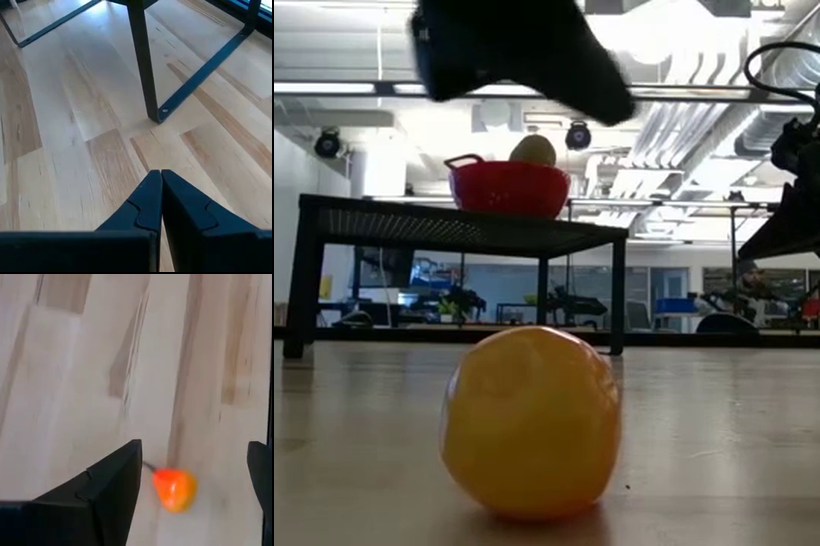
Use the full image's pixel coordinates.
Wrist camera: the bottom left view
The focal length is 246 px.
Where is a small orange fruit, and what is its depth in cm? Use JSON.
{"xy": [174, 489], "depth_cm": 18.2}
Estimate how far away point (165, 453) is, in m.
0.208
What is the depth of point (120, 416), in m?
0.203
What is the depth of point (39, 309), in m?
0.199
